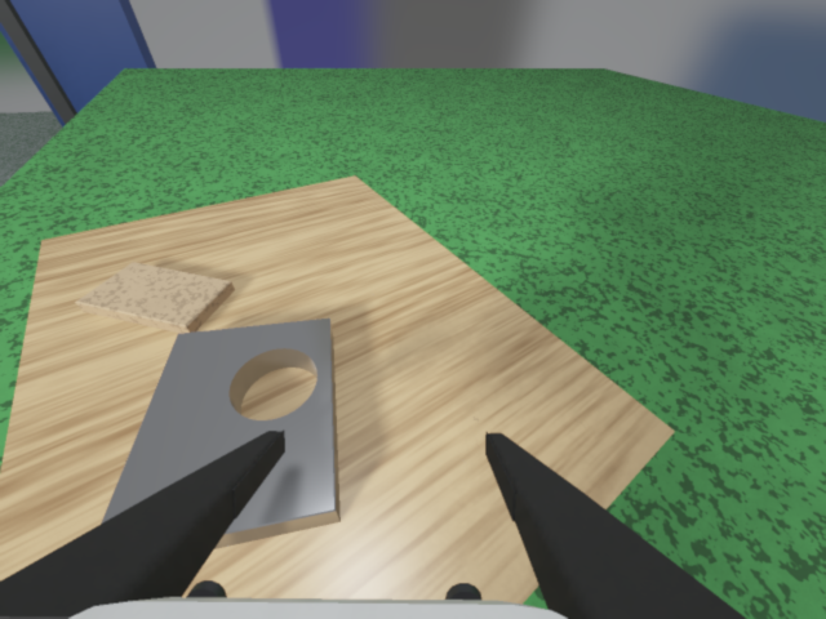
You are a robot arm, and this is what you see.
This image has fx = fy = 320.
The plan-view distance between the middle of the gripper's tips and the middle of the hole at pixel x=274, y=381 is 0.065 metres.
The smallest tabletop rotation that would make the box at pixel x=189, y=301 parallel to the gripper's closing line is 12 degrees.
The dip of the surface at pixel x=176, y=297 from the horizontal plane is 0 degrees.
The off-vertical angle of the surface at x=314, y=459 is 90 degrees.
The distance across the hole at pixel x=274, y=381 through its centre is 0.039 metres.
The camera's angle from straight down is 45 degrees.
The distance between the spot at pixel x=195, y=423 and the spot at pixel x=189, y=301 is 0.093 metres.
